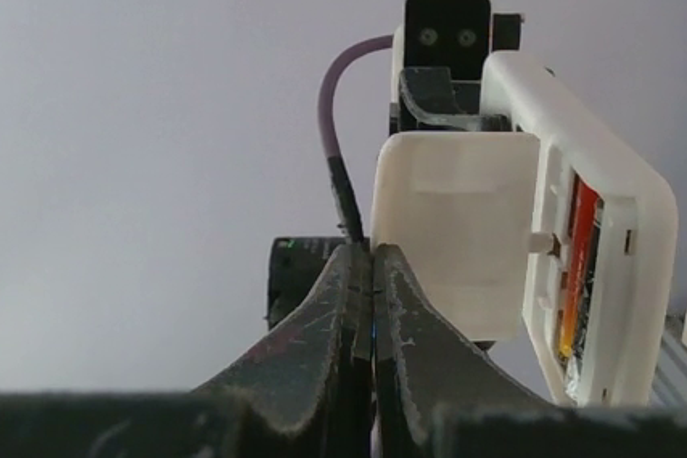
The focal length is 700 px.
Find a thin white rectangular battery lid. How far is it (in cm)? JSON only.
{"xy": [452, 227], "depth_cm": 14.8}
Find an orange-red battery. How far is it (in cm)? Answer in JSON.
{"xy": [583, 253], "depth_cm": 13.8}
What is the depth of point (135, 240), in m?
0.690
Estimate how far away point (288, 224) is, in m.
0.690
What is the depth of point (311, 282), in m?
0.332
